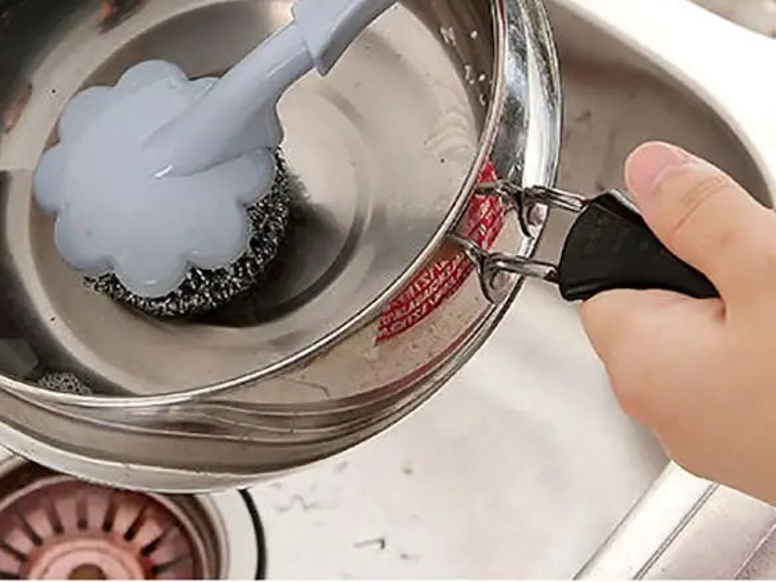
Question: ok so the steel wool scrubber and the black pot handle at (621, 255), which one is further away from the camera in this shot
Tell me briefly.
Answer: That would be the steel wool scrubber.

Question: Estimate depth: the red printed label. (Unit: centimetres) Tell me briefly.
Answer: About 64.2cm from the camera.

